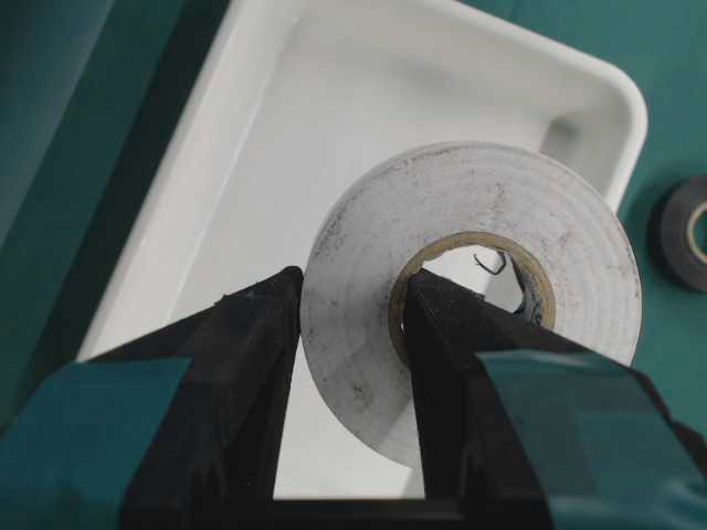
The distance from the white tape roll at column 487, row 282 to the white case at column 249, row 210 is 14.2 centimeters.
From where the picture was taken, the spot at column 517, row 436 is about 8.2 centimeters away.
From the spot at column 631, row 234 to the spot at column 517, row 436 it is 35.6 centimeters.
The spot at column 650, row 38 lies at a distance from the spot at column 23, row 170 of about 37.1 centimeters.
